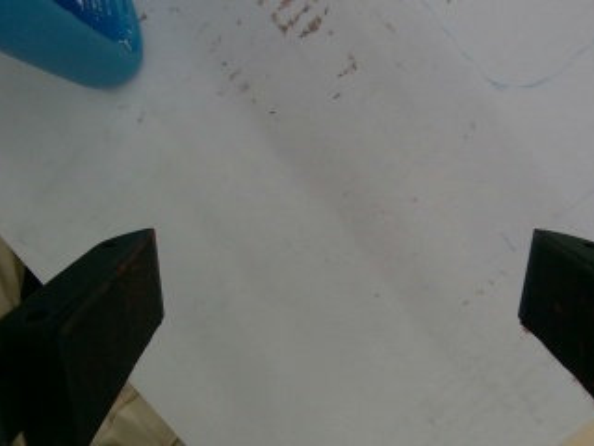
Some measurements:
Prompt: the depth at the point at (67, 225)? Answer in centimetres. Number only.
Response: 27.3

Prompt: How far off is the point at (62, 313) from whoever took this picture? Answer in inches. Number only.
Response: 2.5

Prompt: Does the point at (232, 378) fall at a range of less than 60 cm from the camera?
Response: Yep.

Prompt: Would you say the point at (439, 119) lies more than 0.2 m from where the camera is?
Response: Yep.

